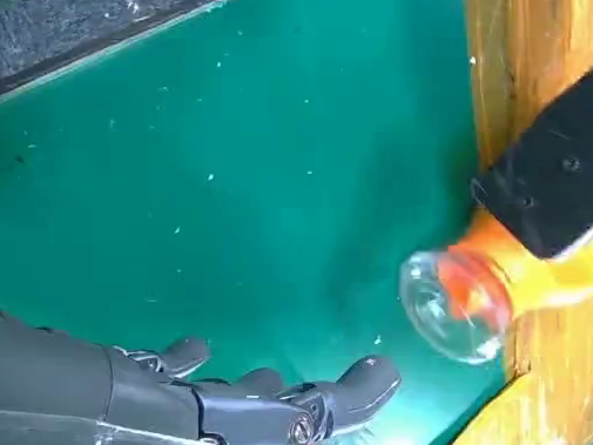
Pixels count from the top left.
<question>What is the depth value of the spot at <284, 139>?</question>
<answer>0.223 meters</answer>
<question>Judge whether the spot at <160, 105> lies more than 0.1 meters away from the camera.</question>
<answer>Yes</answer>
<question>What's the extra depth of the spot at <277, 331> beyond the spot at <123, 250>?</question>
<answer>0.060 meters</answer>
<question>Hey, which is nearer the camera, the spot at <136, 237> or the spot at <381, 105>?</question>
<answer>The spot at <136, 237></answer>
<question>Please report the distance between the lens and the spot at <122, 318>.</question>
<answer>0.203 meters</answer>
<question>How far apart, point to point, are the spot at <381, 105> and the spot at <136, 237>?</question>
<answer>0.132 meters</answer>
